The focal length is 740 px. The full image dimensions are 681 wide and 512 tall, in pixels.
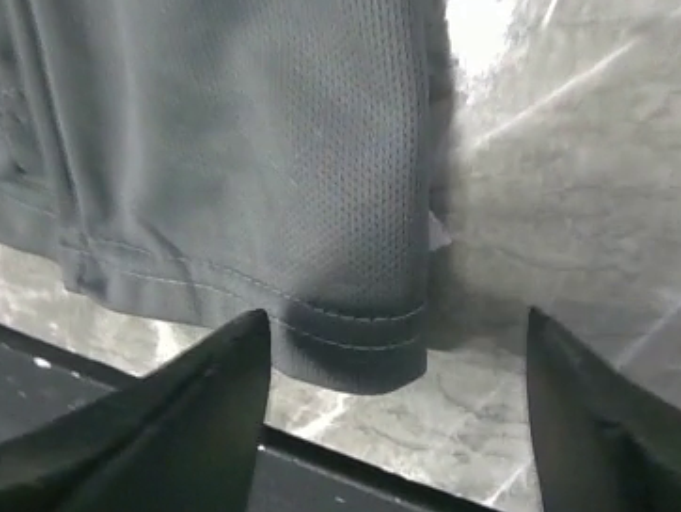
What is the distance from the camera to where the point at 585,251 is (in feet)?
0.449

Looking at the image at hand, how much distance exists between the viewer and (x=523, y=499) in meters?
0.175

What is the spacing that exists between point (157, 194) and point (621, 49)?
105 millimetres

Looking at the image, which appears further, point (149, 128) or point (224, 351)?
point (149, 128)

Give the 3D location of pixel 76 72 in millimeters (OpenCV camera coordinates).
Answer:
(-57, -40, 167)

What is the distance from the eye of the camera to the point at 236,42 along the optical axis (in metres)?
0.142

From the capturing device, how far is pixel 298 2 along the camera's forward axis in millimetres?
131

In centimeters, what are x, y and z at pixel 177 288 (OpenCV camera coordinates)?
(-3.8, 0.8, 18.2)

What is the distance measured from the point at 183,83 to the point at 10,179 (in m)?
0.070

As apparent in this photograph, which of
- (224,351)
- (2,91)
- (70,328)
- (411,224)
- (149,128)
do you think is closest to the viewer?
(224,351)

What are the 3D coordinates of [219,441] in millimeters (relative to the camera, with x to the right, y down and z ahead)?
(-18, 28, 114)

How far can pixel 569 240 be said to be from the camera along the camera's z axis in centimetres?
13.7

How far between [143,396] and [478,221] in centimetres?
7.3

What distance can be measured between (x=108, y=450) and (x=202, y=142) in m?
0.089

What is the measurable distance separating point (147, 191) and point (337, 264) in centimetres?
5.2

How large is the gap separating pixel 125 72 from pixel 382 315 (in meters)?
0.077

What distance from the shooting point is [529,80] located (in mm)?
127

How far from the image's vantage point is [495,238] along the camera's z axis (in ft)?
0.475

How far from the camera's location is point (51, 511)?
6.6cm

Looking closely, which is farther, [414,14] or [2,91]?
[2,91]

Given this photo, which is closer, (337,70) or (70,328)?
(337,70)

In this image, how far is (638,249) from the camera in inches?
5.18

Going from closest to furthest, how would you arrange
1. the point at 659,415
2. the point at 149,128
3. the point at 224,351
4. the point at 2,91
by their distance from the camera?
the point at 659,415, the point at 224,351, the point at 149,128, the point at 2,91
